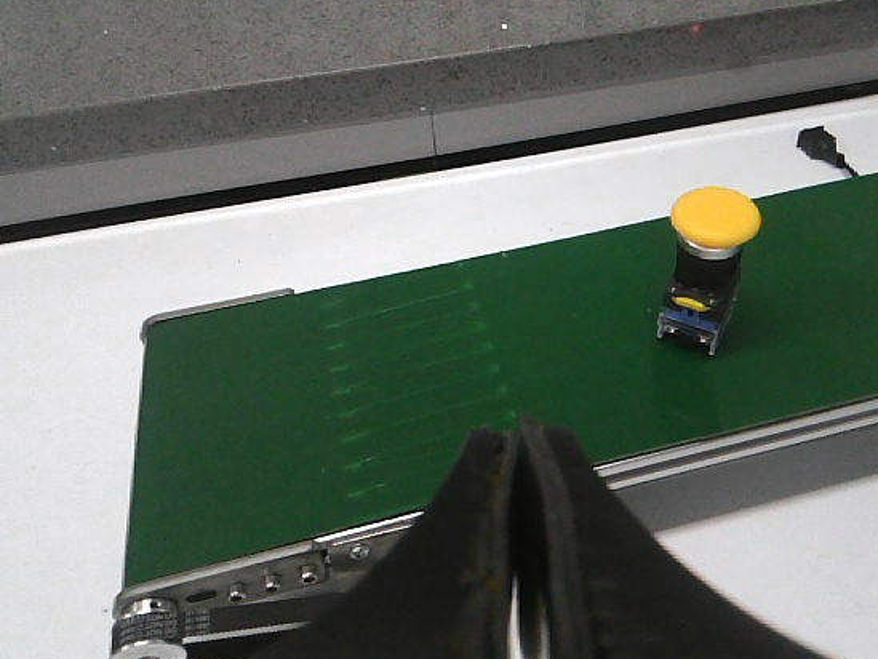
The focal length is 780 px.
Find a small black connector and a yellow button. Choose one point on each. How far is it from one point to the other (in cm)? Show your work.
Small black connector: pixel (819, 144), depth ≈ 59.9 cm
Yellow button: pixel (715, 216), depth ≈ 31.7 cm
Difference across the image ≈ 17.3 cm
Depth difference = 59.9 - 31.7 = 28.2 cm
Distance = √(difference across the image² + depth difference²) = √(17.3² + 28.2²) = 33.1 cm
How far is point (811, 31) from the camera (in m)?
0.60
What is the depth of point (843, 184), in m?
0.47
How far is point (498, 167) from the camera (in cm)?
61.6
